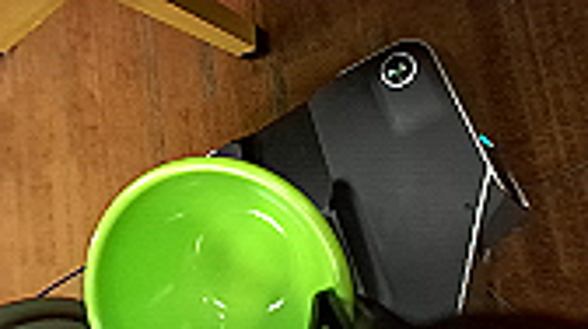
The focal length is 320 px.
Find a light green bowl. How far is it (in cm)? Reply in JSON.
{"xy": [211, 257], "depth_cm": 16.6}
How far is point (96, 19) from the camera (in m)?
1.50
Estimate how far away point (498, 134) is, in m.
0.66
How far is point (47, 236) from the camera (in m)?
1.76
